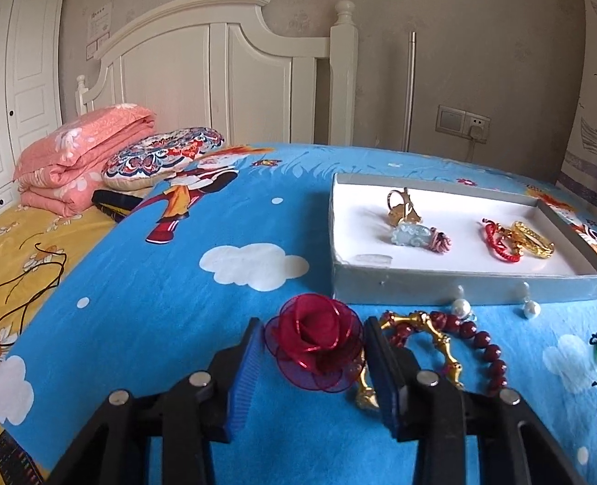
Q1. What's the z-distance of the blue cartoon bedsheet located at (x=223, y=312) from the camera?
A1. Around 0.182m

Q2. Assess if the spot at pixel (x=292, y=147) is at a larger distance from the camera than the spot at pixel (x=524, y=143).
A2. No

Q3. How much further away from here is the spot at pixel (x=208, y=95) than the spot at pixel (x=118, y=407)?
A3. Around 0.868m

Q4. Is distance camera to the spot at pixel (x=137, y=180) smaller than 1m?
A4. Yes

Q5. Find the distance between the spot at pixel (x=430, y=106) and the camera.
A5. Around 0.743m

Q6. Depth reading at the spot at pixel (x=494, y=51)?
A6. Around 0.564m

